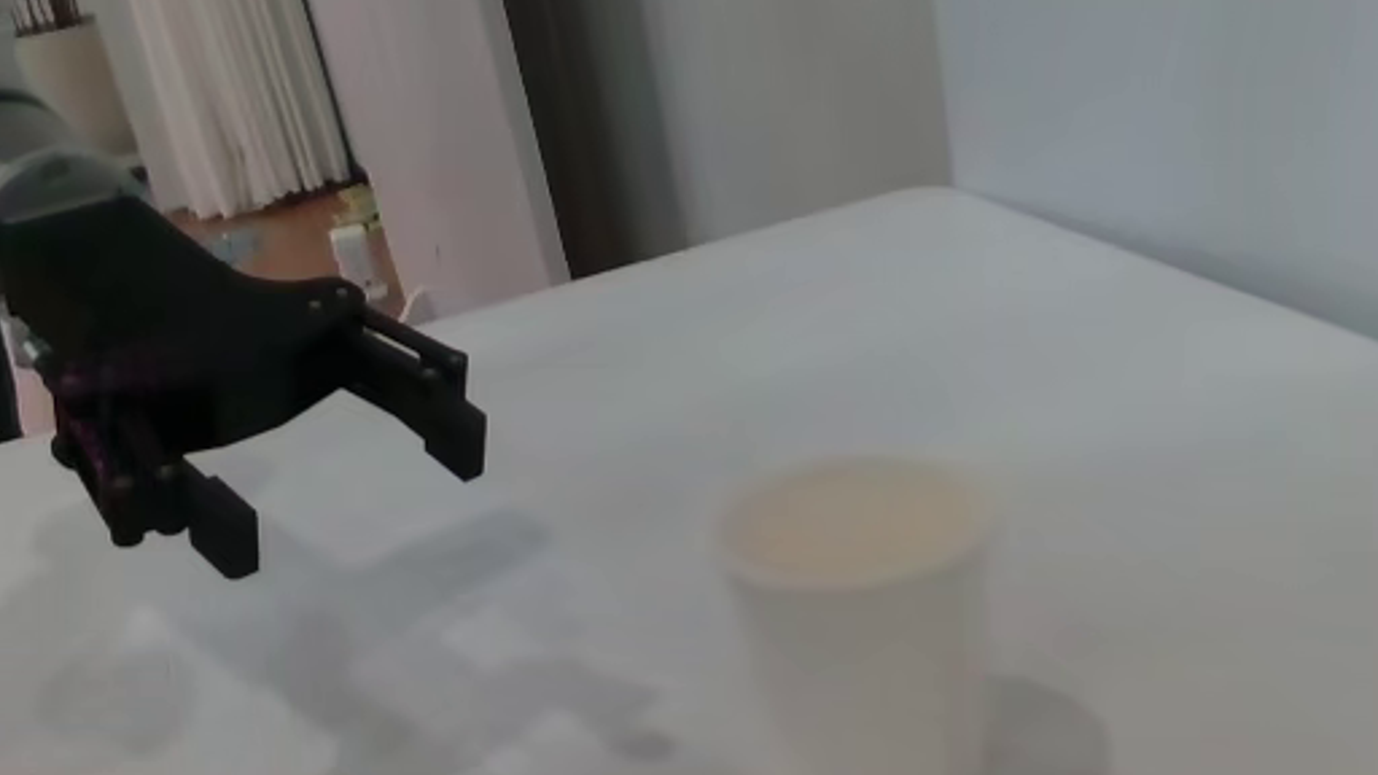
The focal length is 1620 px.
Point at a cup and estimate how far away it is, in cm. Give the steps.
Pixel: (859, 636)
Opposite edges: (749, 651), (982, 639)
Apparent span = √((982 − 749)² + (651 − 639)²) = 233 px
Real span ≈ 5.9 cm
Distance from the camera = focal length × real span ÷ apparent span = 1620 × 5.9 ÷ 233 = 41.0 cm
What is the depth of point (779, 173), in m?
1.432
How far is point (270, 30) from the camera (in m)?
3.380
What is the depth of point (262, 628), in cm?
58.9
